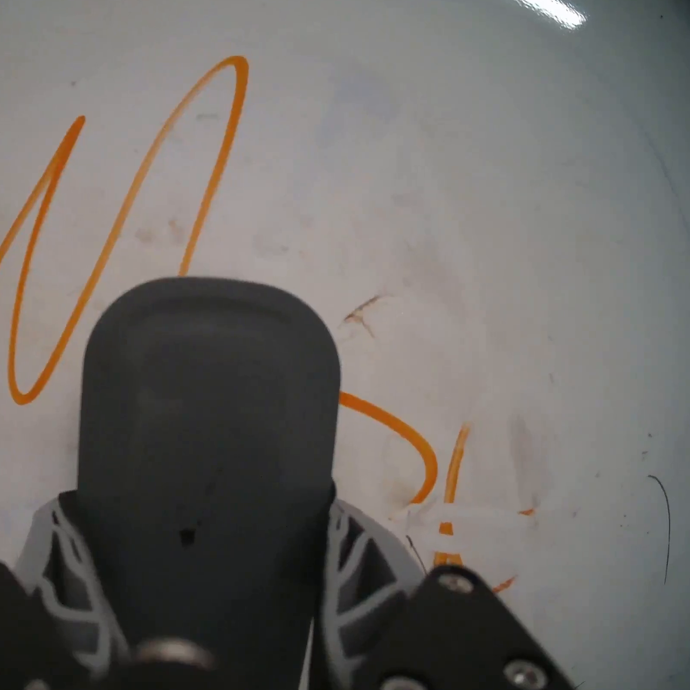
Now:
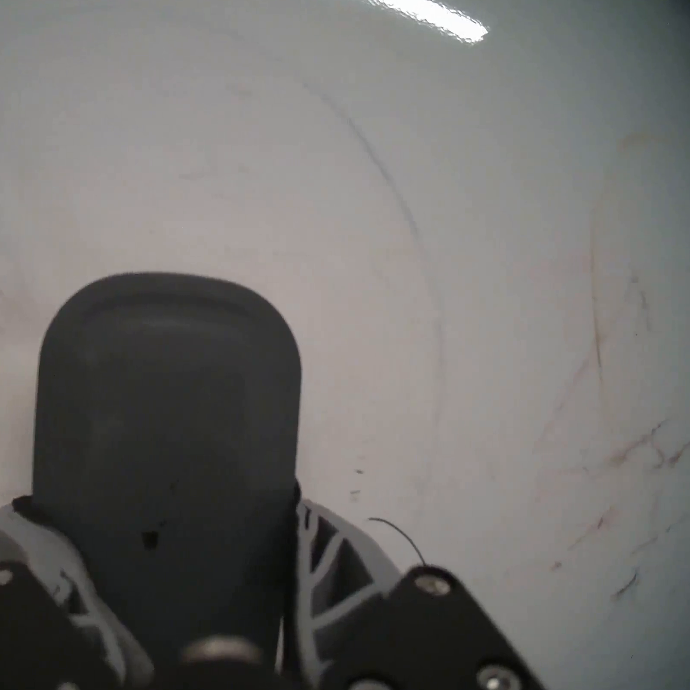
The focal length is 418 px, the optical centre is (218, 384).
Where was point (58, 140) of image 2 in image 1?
[460, 114]
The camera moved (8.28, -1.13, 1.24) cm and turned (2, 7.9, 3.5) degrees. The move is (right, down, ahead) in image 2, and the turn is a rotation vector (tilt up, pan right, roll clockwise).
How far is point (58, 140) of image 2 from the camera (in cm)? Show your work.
Match in image 1: (460, 114)
Lens distortion: too large to triangulate
Estimated depth ≈ 9.4 cm
